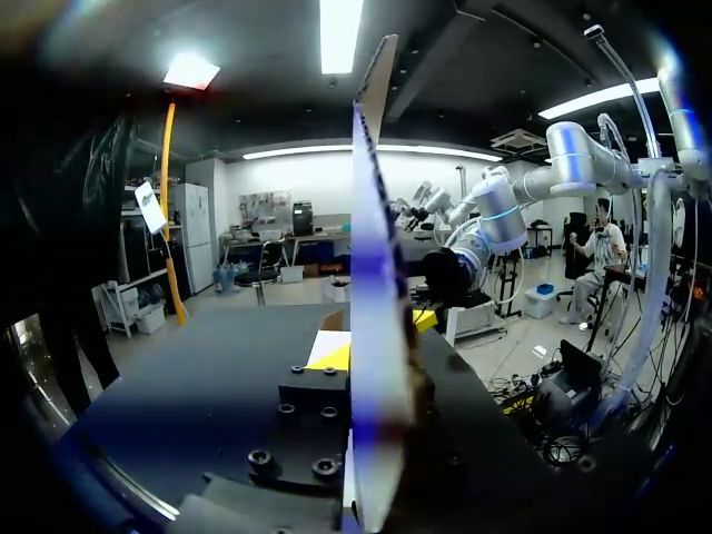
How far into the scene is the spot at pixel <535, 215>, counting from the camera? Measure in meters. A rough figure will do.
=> 5.12 meters
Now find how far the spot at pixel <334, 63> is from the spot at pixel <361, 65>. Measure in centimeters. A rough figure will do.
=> 142 centimeters
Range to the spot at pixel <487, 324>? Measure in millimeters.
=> 1718 millimeters
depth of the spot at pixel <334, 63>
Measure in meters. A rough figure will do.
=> 1.54 meters
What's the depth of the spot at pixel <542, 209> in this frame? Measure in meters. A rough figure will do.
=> 5.11 meters
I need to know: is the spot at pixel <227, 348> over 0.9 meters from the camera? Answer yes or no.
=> no
